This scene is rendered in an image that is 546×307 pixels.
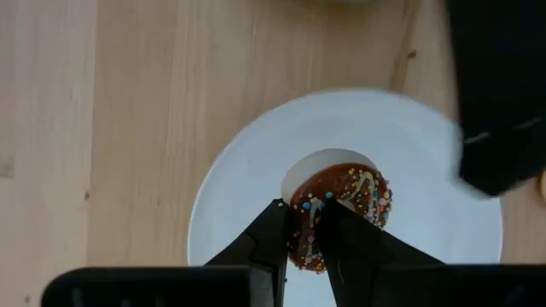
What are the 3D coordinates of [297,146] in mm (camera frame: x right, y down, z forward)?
(14, -6, 176)

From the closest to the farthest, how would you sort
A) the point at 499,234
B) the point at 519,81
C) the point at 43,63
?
the point at 519,81, the point at 43,63, the point at 499,234

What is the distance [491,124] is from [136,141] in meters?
0.182

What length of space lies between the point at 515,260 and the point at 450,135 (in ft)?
0.386

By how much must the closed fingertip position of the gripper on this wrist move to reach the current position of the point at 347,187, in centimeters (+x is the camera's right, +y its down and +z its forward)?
(1.7, -0.7, -0.6)

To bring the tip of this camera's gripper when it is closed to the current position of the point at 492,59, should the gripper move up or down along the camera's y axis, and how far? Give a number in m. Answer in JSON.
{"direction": "up", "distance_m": 0.043}

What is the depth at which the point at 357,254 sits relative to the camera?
0.221 feet

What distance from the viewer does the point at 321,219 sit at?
9.6cm

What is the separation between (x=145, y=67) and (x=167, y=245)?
119 millimetres

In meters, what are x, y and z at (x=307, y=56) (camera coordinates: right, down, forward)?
(0.021, -0.064, 0.177)

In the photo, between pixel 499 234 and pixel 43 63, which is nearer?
pixel 43 63

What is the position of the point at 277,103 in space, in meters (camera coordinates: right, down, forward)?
(0.002, -0.034, 0.180)

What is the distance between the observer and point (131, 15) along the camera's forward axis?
16.9cm

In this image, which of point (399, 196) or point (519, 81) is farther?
point (399, 196)

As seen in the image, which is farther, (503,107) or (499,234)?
(499,234)

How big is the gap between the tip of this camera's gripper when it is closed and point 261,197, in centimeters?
7.1

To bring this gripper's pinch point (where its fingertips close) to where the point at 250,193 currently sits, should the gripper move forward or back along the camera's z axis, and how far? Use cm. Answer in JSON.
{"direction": "forward", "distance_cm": 6.6}

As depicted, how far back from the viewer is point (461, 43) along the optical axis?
7.2cm

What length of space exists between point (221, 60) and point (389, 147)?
12.1cm

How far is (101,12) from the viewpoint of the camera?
0.168 metres

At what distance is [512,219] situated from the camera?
0.656 feet

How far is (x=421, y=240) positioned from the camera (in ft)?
0.607

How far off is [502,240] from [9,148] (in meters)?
0.345

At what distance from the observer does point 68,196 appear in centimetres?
18.1

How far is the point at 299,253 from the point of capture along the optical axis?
9.9 cm

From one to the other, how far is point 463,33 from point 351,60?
11.2 cm

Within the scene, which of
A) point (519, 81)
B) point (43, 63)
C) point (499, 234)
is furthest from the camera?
point (499, 234)
